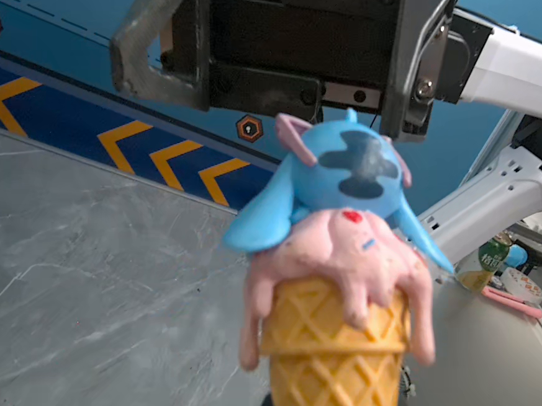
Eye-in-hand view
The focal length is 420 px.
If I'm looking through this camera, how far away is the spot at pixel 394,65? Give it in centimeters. 11.9
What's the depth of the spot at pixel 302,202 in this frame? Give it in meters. 0.088
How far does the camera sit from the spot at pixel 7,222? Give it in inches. 20.2
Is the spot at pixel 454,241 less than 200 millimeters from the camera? No.
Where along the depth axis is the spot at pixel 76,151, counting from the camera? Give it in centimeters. 73.6
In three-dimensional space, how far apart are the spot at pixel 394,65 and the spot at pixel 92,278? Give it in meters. 0.454
